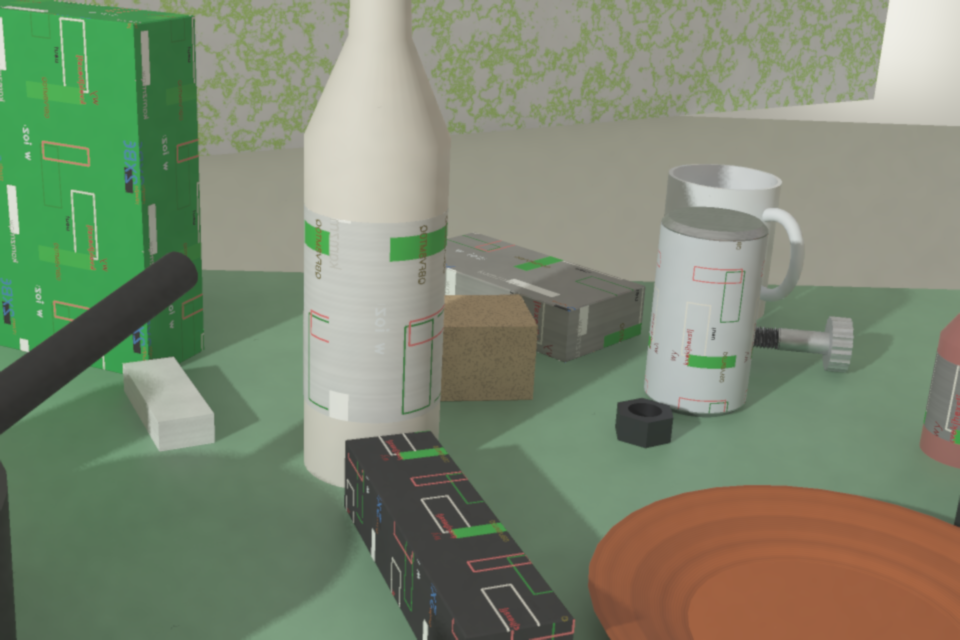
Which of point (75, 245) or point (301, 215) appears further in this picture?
point (301, 215)

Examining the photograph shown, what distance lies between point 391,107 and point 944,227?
3343 millimetres

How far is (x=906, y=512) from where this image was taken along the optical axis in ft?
2.071

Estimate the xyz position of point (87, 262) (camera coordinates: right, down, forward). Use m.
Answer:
(-0.249, -0.036, 0.783)

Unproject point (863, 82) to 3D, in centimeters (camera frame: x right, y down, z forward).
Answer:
(177.1, -109.7, 570.9)

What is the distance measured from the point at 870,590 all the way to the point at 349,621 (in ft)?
0.815

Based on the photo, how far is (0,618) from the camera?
1.474 ft

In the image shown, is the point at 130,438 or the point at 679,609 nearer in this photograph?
the point at 679,609

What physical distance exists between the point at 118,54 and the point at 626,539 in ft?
1.335

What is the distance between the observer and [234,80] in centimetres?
400.4

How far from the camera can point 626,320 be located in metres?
0.898

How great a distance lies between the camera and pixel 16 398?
0.532 metres

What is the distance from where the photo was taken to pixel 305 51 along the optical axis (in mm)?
4111

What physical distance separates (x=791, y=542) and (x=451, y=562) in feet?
0.635

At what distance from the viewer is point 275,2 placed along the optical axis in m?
3.999

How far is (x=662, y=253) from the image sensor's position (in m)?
0.767

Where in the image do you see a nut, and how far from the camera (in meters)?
(643, 422), 0.731 meters

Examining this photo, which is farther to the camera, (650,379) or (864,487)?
(650,379)
